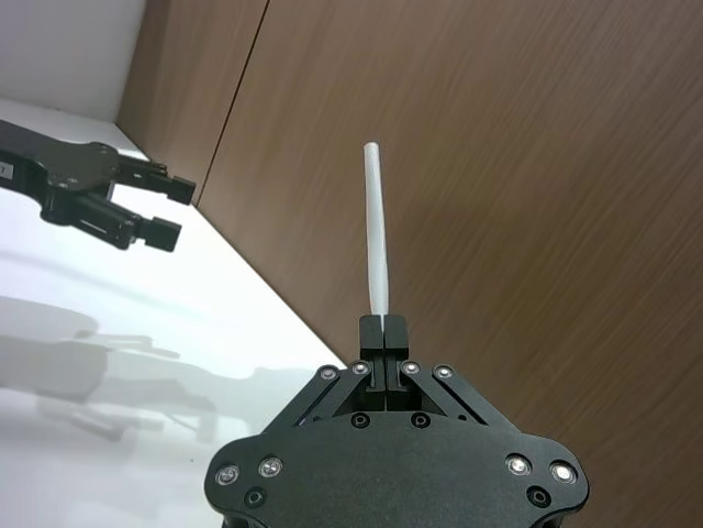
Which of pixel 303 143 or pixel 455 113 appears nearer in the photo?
pixel 455 113

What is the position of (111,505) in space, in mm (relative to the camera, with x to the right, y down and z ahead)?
(-160, 160, 283)

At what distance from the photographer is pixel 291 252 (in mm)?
589

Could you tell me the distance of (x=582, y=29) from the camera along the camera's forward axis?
368 millimetres

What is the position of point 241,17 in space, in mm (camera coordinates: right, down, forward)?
(-180, -395, 687)

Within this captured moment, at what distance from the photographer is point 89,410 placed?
0.34m

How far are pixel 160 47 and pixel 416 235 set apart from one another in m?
0.75

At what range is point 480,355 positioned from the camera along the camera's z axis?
417 mm

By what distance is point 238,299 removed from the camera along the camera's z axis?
0.56 meters

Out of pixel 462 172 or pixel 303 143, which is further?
pixel 303 143

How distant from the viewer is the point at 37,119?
33.12 inches

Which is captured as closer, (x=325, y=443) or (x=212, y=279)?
(x=325, y=443)

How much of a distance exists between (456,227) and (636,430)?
22.8cm

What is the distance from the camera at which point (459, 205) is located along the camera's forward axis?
431mm

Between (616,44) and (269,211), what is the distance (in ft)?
1.46

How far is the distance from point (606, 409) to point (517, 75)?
30.5 centimetres

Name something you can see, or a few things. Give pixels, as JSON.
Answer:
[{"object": "straw", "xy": [376, 231]}]

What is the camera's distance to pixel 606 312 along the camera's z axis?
0.35 m
